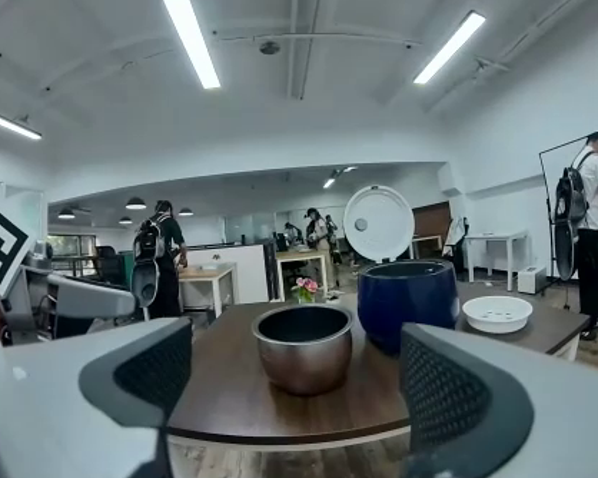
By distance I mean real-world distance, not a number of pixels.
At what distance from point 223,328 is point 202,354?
196 millimetres

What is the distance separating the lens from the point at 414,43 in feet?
5.668

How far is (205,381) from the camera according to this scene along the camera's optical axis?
0.457 m

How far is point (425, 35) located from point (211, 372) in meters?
3.657

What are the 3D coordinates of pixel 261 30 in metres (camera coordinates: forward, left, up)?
(1.885, 0.440, 2.468)

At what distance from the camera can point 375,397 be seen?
0.375 metres

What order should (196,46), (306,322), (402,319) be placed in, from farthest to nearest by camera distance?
(196,46) > (306,322) > (402,319)

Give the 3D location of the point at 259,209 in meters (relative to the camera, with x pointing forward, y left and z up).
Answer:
(5.158, 0.957, 0.709)

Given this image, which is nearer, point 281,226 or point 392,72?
point 392,72

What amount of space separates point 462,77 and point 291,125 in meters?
2.837

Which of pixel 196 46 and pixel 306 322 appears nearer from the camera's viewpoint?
pixel 306 322

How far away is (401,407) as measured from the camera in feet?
1.090

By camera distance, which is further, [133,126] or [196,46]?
[133,126]

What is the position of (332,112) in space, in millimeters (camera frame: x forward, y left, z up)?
(3247, -579, 2114)

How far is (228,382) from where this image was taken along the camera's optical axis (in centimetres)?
45.9

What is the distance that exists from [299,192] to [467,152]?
3683 mm

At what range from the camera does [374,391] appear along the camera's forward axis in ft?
1.284

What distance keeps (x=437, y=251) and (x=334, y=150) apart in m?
2.904

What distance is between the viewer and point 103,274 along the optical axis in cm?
236.6

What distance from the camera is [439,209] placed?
13.135 ft

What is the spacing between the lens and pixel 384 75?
2697 millimetres

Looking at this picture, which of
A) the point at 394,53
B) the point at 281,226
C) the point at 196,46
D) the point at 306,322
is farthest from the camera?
the point at 281,226

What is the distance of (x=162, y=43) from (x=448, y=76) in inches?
162.80
